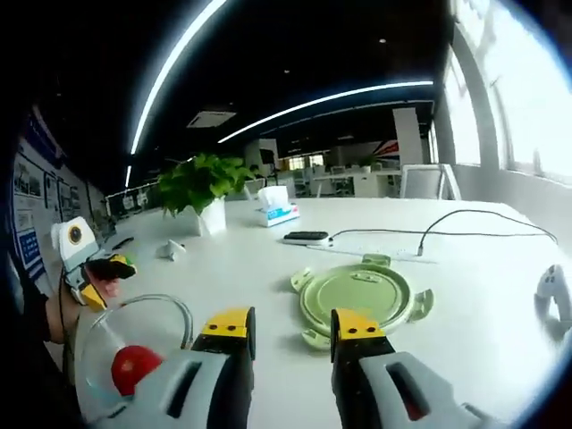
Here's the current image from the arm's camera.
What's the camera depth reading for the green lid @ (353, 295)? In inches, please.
The camera sees the green lid @ (353, 295) at a depth of 9.6 in.
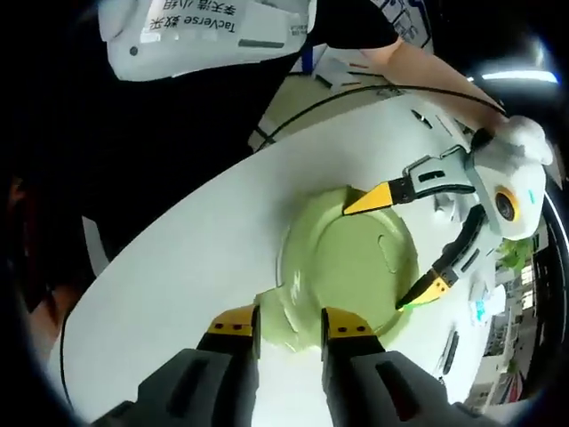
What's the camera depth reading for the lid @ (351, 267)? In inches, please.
The camera sees the lid @ (351, 267) at a depth of 6.3 in.
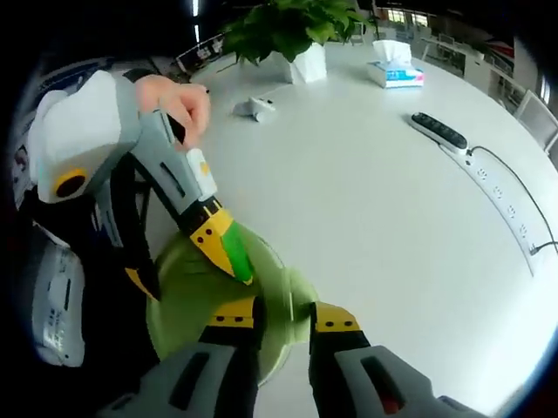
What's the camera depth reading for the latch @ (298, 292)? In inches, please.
The camera sees the latch @ (298, 292) at a depth of 4.5 in.
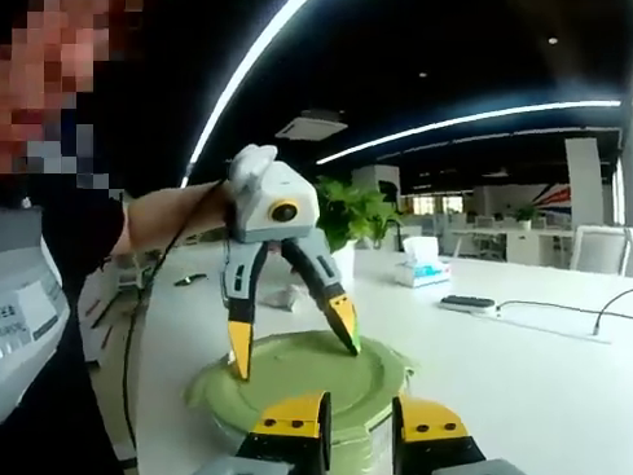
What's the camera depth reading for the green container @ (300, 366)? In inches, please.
The camera sees the green container @ (300, 366) at a depth of 9.0 in.
